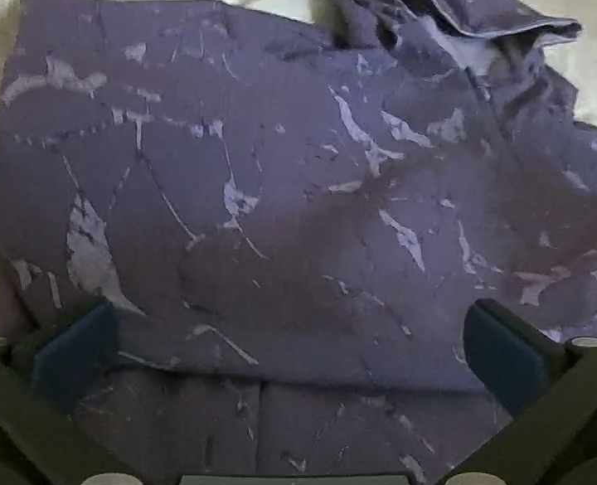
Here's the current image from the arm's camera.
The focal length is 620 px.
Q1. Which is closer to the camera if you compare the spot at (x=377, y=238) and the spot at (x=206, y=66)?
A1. The spot at (x=377, y=238).

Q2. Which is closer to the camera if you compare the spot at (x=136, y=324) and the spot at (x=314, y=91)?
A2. The spot at (x=136, y=324).

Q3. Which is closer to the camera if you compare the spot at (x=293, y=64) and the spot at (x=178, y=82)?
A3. The spot at (x=178, y=82).

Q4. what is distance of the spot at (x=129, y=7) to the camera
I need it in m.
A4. 0.273 metres.

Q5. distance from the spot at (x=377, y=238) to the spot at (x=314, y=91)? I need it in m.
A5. 0.097 metres.

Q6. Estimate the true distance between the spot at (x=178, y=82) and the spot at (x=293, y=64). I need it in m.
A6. 0.075 metres.

